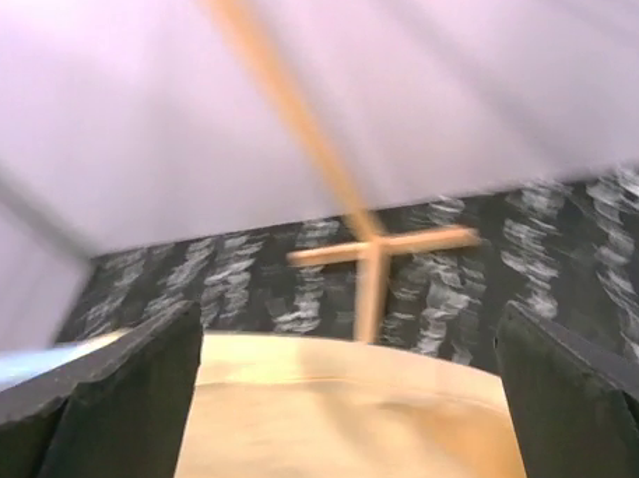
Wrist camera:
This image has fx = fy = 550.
the spot at (x=621, y=190) or the spot at (x=262, y=333) in front - the spot at (x=621, y=190)
depth at the spot at (x=243, y=73) - 71.7 cm
the spot at (x=421, y=161) camera range - 78.2 cm
depth reading for the spot at (x=137, y=14) - 68.0 cm
the spot at (x=526, y=267) depth value - 68.3 cm
